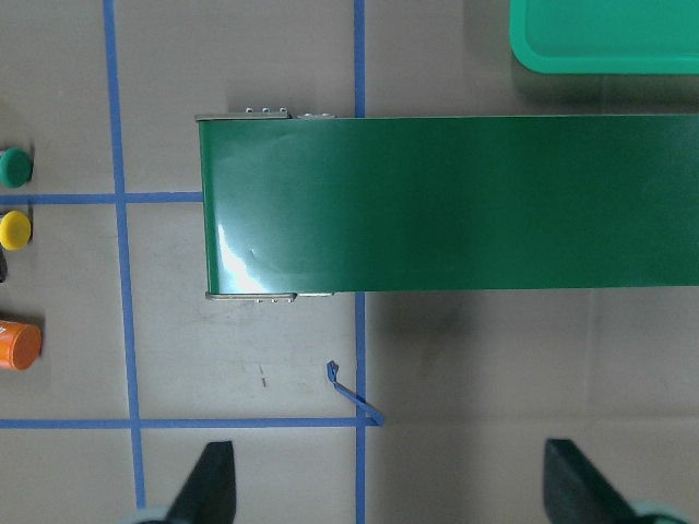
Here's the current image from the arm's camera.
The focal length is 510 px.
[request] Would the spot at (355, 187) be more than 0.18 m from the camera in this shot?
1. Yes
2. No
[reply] 1.
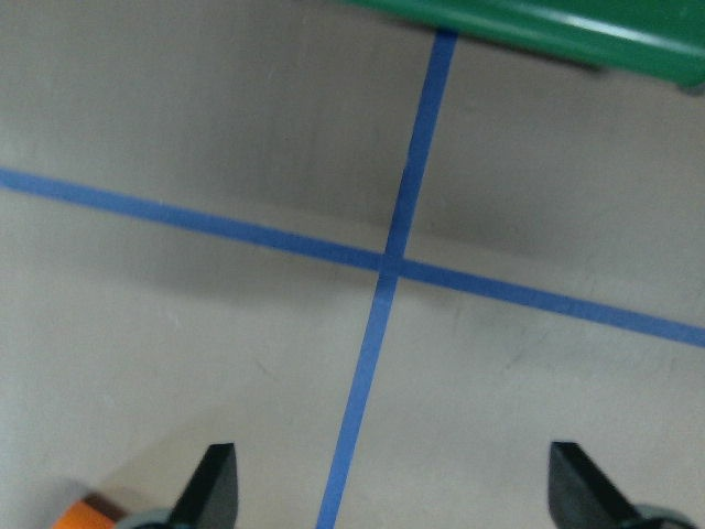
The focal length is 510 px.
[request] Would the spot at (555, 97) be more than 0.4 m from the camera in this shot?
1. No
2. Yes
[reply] 1.
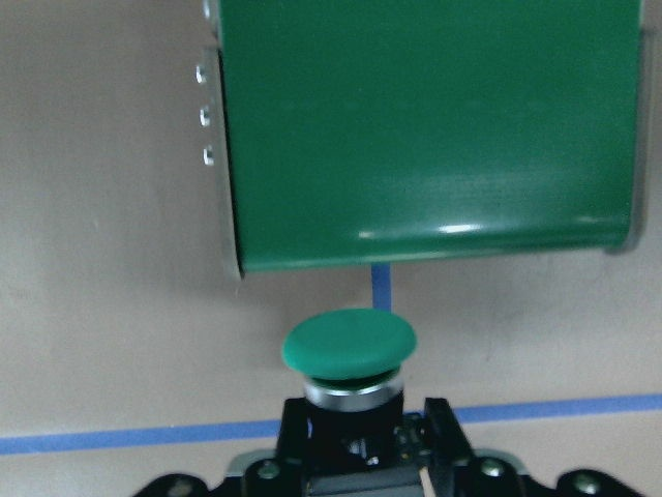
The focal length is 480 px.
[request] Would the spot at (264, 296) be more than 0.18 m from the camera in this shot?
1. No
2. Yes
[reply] 2.
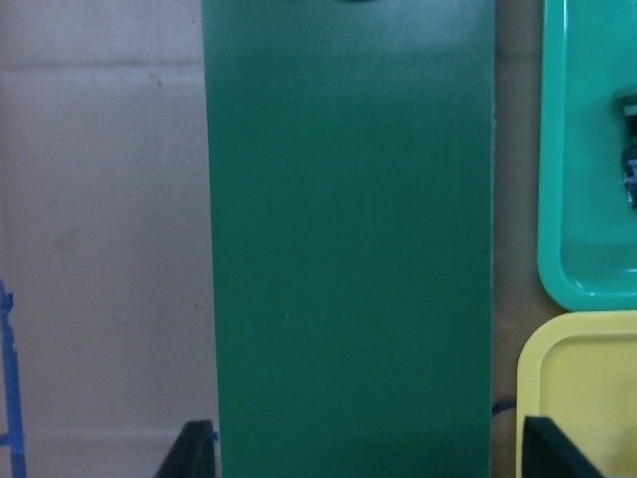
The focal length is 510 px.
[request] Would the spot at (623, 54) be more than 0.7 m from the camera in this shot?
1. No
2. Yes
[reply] 1.
